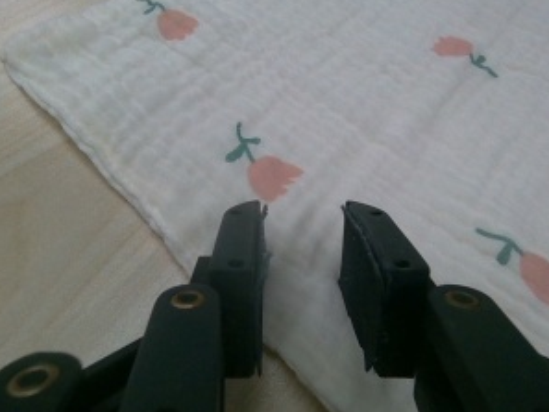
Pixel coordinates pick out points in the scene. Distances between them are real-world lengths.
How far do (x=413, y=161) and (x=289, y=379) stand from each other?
3.24 inches

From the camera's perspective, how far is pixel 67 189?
0.121m

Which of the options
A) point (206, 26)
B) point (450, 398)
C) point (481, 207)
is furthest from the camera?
point (206, 26)

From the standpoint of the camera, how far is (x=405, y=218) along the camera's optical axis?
0.127 meters

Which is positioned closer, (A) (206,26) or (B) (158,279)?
(B) (158,279)

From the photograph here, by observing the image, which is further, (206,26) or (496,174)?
(206,26)

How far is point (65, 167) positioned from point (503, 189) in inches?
5.65

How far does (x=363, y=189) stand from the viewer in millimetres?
131

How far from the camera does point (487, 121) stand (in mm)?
151

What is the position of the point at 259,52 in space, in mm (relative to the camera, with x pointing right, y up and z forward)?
(-6, 60, 156)

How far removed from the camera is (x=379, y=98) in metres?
0.150

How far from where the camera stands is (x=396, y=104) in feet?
0.492

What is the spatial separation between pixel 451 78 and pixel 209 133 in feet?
0.322

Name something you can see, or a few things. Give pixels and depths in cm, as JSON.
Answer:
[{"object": "cloth", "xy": [427, 128], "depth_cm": 14.6}]

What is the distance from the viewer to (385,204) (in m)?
0.129

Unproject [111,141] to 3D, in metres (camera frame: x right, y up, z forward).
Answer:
(-0.053, 0.021, 0.131)

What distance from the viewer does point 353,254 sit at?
0.289 ft

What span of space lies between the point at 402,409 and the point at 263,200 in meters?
0.067
